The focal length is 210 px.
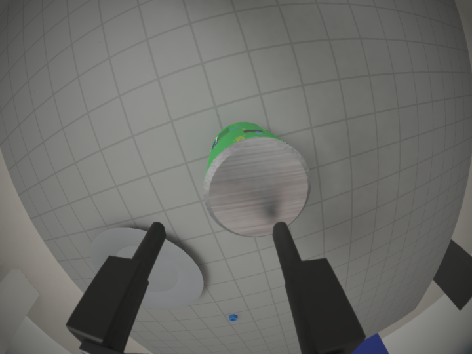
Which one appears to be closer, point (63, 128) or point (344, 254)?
point (63, 128)

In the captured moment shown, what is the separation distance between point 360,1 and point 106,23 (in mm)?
329

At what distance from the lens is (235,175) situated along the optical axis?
12.6cm

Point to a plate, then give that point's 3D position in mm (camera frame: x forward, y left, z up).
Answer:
(167, 274), at (289, 110, -155)

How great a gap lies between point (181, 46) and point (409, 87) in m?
0.33

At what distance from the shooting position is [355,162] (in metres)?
0.25

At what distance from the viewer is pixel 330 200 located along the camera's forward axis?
266mm

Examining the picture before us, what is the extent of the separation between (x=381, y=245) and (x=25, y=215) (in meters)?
2.17

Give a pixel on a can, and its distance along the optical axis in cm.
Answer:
(254, 181), 12.8 cm

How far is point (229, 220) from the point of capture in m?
0.14

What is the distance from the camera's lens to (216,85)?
0.674 ft

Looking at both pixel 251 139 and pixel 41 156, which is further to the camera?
pixel 41 156

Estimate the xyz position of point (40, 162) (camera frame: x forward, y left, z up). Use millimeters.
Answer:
(213, 301, 23)

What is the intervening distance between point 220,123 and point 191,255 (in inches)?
7.58

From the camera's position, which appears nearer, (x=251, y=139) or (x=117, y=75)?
(x=251, y=139)

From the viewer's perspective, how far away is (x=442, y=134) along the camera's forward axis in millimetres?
242

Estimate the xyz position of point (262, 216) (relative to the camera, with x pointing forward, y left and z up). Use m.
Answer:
(0.137, -0.018, -0.026)

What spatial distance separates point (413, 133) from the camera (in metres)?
0.24

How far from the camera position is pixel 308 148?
237mm

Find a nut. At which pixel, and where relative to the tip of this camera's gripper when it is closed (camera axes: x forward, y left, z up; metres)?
(233, 317), offset (0.208, -0.006, -0.240)
